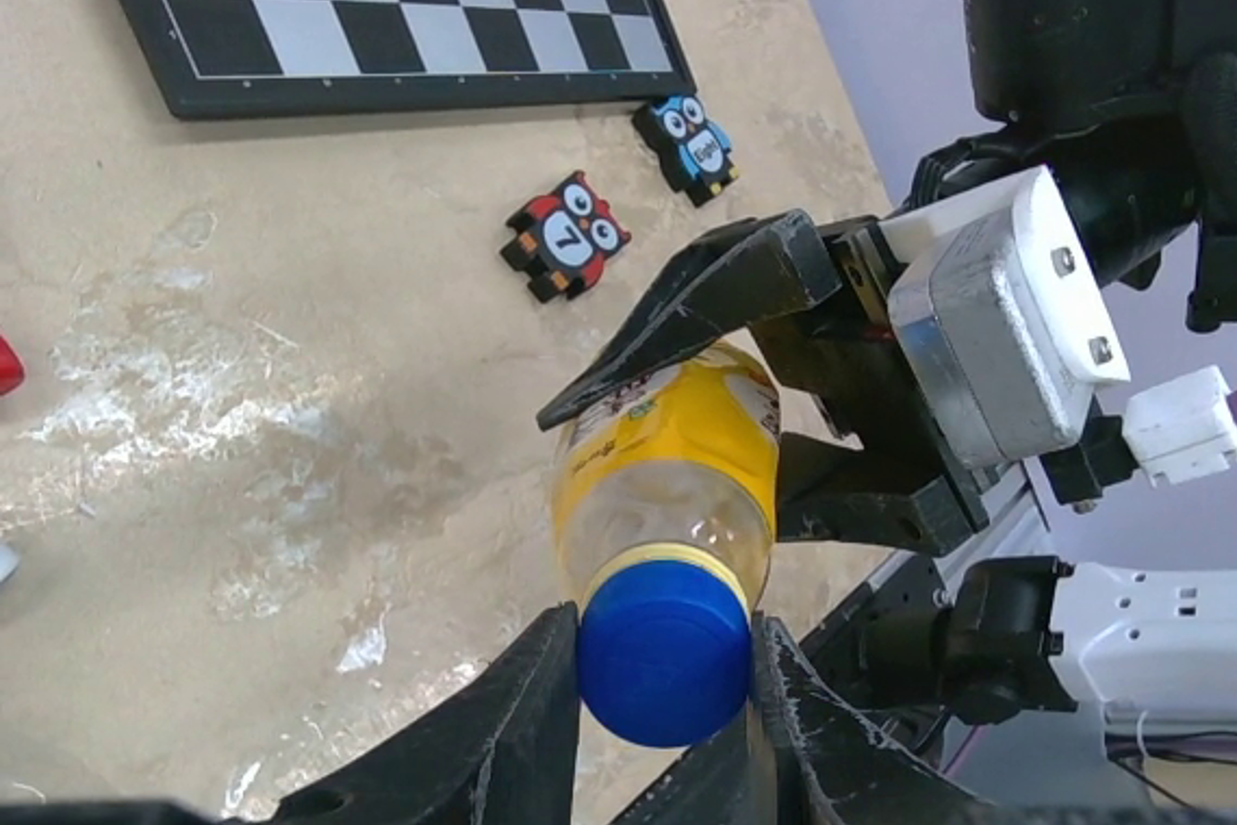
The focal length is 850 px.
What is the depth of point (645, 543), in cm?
15.9
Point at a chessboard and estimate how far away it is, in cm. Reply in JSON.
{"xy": [244, 33], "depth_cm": 35.4}
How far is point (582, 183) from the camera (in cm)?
46.9
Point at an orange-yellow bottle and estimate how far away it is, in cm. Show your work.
Position in the image: (662, 504)
Endpoints: (557, 538), (771, 548)
Size in the image = √((771 - 557)² + (548 - 538)²) = 214 px
Actual size ≈ 4.8 cm
Distance = focal length · actual size / size in the image = 850 · 4.8 / 214 = 19.1 cm
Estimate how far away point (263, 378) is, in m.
0.354
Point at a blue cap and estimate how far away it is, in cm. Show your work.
Position in the image: (662, 635)
Endpoints: (664, 561), (664, 745)
Size in the image = 745 - 561 = 184 px
Actual size ≈ 3.2 cm
Distance = focal length · actual size / size in the image = 850 · 3.2 / 184 = 14.8 cm
